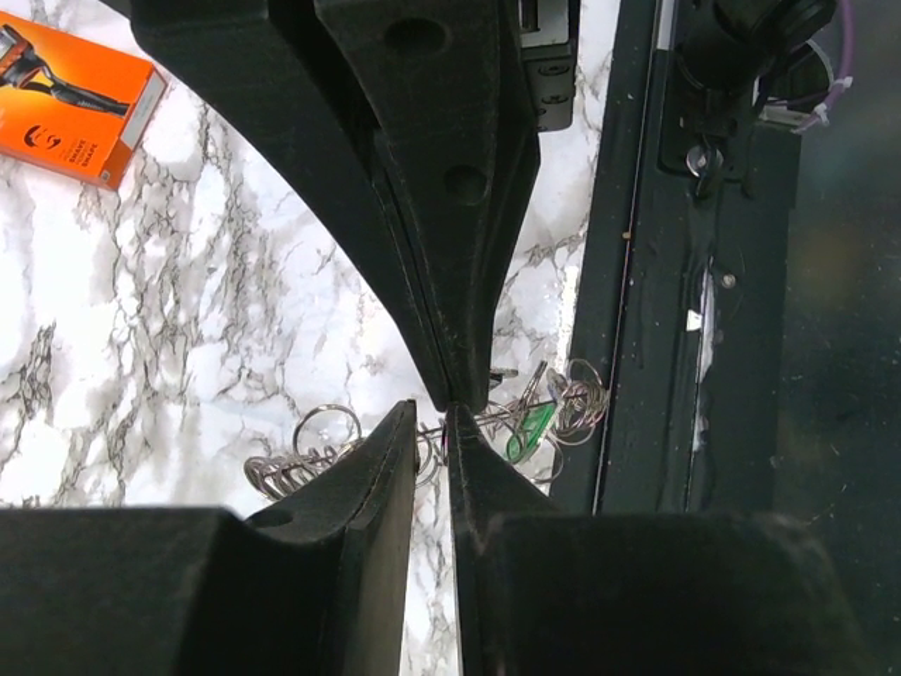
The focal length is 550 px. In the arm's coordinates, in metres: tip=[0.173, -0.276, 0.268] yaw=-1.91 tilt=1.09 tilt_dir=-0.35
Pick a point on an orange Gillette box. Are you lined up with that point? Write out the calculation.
Orange Gillette box: pixel (79, 99)
Spot straight below the gripper: (436, 445)
Offset right in the image ≈ -0.266 m
Offset up in the image ≈ 0.252 m
Image right, in the arm's axes = (cos(yaw), sin(yaw)) = (cos(-1.91), sin(-1.91)) = (-0.333, -0.943)
Image up, in the arm's axes = (-sin(yaw), cos(yaw)) = (0.943, -0.333)
Move = offset right × image right + offset up × image up = -0.266 × (-0.333, -0.943) + 0.252 × (0.943, -0.333) = (0.326, 0.167) m
Target = tip + move = (0.173, -0.276) + (0.326, 0.167) = (0.499, -0.109) m
Length of the move = √(0.326² + 0.167²) = 0.366 m
Lined up (within 0.02 m)? 0.366 ≥ 0.02, so no
